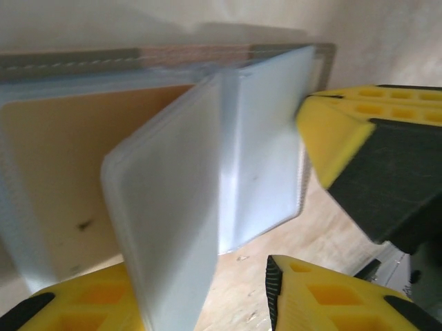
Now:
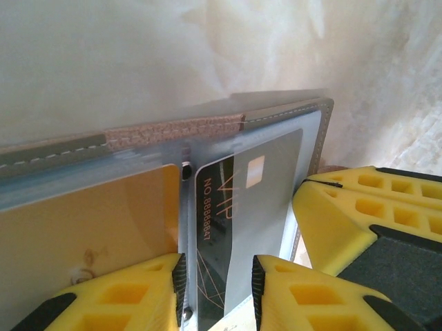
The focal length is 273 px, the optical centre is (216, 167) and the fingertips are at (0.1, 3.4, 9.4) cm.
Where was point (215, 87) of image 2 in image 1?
[223, 14]
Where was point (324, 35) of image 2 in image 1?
out of view
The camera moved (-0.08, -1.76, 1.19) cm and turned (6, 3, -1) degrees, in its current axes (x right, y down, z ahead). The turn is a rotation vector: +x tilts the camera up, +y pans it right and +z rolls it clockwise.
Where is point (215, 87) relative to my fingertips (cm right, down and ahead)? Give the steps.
Same point in image 1: (223, 14)
Lens distortion: small
Without the rotation = (223, 14) rotated by (-6, -3, 1) degrees = (211, 50)
Shift in y = 50 − 87 = -37 px
Pixels from centre = 50 − 167 = -117 px
Depth = (focal length × move down − pixels from centre × move ahead) / shift = (273 × (-1.76) − (-117) × 1.19) / (-37) = (-480.48 − (-139.23)) / (-37) = -341.25 / (-37) = 9.2 cm
Right of the camera = (x − centre x) × depth / focal length = (215 − 216) × 9.2 / 273 = 0.0 cm
Down from the camera = (y − centre y) × depth / focal length = (87 − 167) × 9.2 / 273 = -2.7 cm
From the fingertips = (right, down, depth) − fingertips = (0.0, -2.7, 9.2) − (0.1, 3.4, 9.4) = (-0.1, -6.1, -0.2) cm
Would the fingertips close on that exact spot? no
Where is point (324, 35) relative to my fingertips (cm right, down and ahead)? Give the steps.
Same point in image 1: out of view, so can't triangulate
Depth by eye ≈ 10.7 cm
Right of the camera = (x − centre x) × depth / focal length = (324 − 216) × 10.7 / 273 = 4.2 cm
Down from the camera = (y − centre y) × depth / focal length = (35 − 167) × 10.7 / 273 = -5.2 cm
From the fingertips = (right, down, depth) − fingertips = (4.2, -5.2, 10.7) − (0.1, 3.4, 9.4) = (4.1, -8.6, 1.3) cm
Would the fingertips close on that exact spot? no
